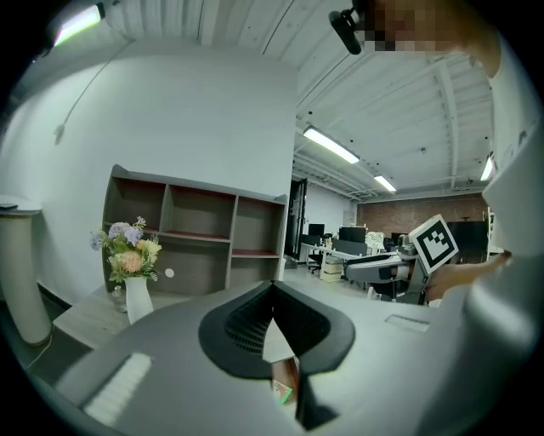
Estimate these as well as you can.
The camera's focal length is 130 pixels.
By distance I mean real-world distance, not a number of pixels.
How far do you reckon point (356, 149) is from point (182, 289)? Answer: That's roughly 3.26 m.
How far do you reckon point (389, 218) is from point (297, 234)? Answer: That's roughly 3.37 m.
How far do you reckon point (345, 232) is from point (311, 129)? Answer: That's roughly 2.03 m.
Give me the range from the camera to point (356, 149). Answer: The camera is 2.16 m from point (356, 149).
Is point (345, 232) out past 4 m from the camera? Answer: no
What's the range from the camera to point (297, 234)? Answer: 3.40 m from the camera.
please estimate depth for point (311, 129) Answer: 1.42 m, roughly.
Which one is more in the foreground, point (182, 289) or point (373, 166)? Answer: Looks like point (182, 289).
